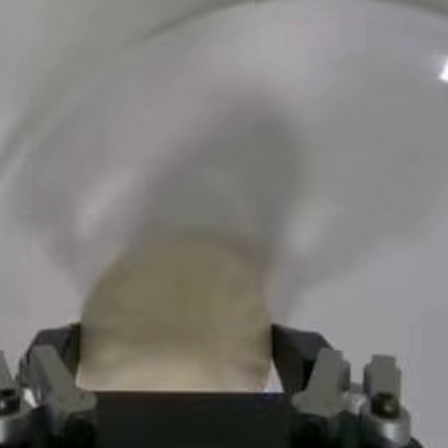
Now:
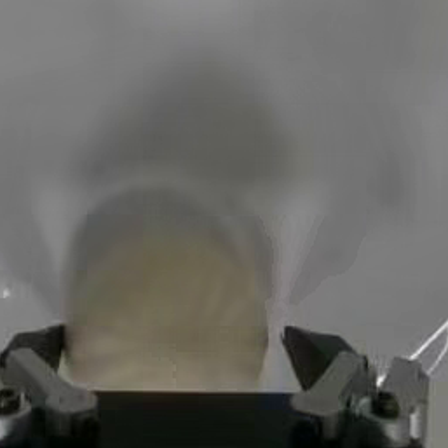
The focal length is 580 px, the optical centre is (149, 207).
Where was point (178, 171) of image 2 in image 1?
hidden
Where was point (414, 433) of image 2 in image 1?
on the gripper
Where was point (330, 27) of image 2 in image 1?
out of view
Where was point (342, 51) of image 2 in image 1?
out of view
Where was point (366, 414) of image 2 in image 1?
on the gripper
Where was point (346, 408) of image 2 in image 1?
on the gripper
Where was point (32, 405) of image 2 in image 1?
on the gripper
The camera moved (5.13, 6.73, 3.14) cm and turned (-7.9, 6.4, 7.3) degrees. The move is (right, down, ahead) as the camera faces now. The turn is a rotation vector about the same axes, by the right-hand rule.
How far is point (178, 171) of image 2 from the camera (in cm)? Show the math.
Match in image 1: hidden, so can't triangulate
Depth ≈ 24.3 cm
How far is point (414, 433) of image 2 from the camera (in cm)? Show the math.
Match in image 1: it moves with the camera, so can't triangulate
Depth ≈ 14.8 cm
